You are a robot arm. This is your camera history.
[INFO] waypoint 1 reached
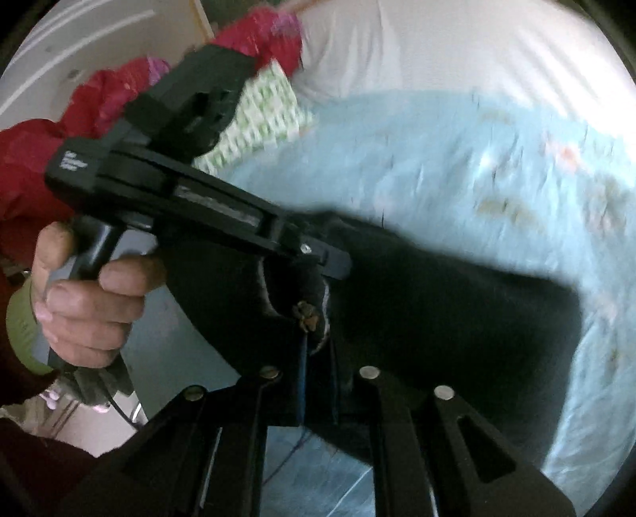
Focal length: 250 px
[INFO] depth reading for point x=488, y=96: 30.8 cm
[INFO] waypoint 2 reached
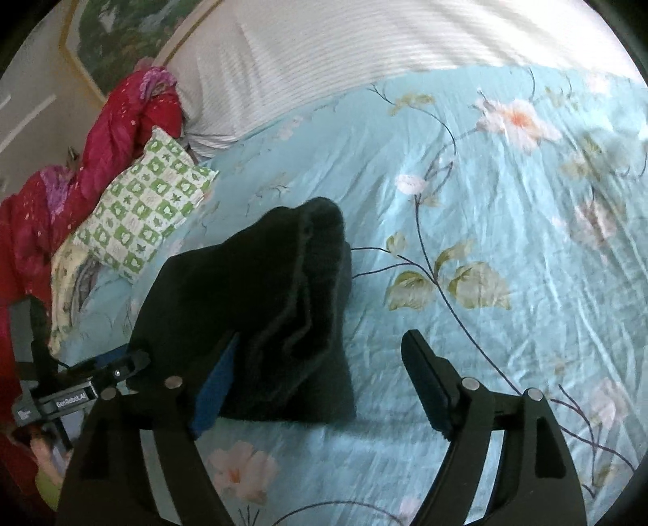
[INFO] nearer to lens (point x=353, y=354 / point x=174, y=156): Point x=353, y=354
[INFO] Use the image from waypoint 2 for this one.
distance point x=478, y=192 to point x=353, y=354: 15.7 cm
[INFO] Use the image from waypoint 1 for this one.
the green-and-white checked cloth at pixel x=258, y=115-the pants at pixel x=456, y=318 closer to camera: The pants
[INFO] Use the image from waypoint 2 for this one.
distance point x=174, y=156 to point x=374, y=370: 58.9 cm
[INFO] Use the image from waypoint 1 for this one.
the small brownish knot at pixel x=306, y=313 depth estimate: 10.6 cm
